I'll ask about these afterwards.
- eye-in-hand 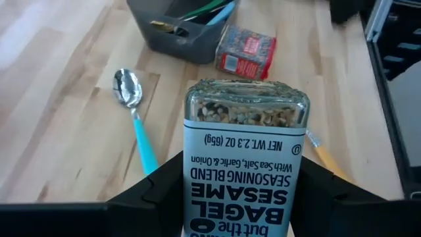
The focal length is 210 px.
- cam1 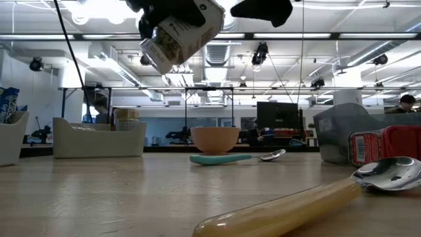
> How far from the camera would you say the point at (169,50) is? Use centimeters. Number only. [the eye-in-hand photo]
34.1
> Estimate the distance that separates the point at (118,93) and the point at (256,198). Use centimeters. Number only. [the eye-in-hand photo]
27.4
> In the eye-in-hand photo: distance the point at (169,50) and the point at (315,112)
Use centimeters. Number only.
24.8
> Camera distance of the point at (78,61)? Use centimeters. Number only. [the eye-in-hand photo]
33.1
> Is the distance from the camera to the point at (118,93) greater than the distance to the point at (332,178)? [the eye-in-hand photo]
Yes
